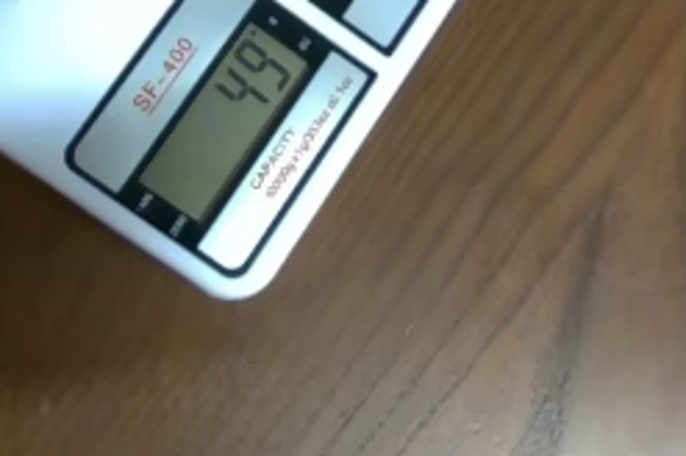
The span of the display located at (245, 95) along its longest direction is 51 mm.
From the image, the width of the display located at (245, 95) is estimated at 19 mm.
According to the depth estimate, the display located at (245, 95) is 237 mm from the camera.
